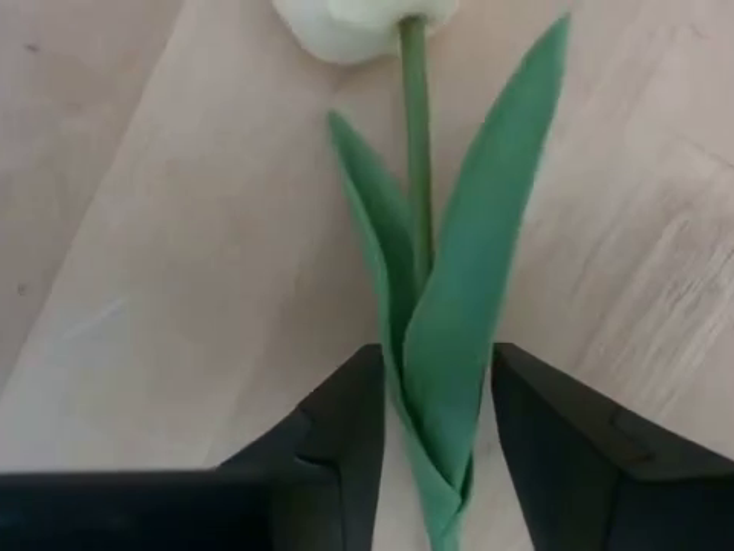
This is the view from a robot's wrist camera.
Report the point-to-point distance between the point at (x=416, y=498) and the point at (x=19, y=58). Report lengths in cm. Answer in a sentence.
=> Between the point at (x=416, y=498) and the point at (x=19, y=58), the distance is 12.7 cm.
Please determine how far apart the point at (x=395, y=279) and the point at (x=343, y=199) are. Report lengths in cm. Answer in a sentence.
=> As the crow flies, the point at (x=395, y=279) to the point at (x=343, y=199) is 2.1 cm.
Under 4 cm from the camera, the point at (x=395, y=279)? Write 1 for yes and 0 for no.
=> 0
